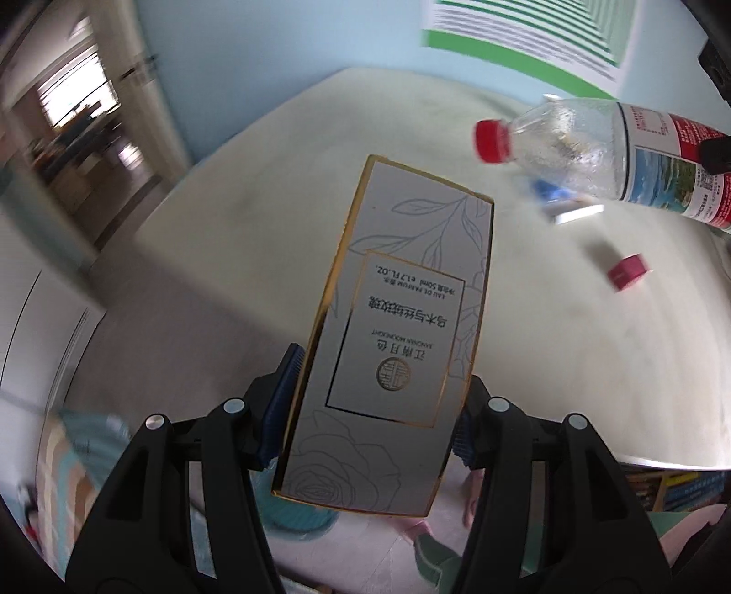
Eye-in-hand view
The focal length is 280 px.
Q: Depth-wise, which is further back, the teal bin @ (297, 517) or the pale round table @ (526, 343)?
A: The teal bin
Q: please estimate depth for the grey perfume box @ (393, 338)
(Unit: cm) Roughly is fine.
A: About 7 centimetres
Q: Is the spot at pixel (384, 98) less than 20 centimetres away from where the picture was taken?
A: No
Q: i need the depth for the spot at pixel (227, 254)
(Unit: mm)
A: About 253 millimetres
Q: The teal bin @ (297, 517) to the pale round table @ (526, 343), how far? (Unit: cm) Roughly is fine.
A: About 72 centimetres
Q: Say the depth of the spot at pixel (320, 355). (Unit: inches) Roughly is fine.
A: About 3 inches
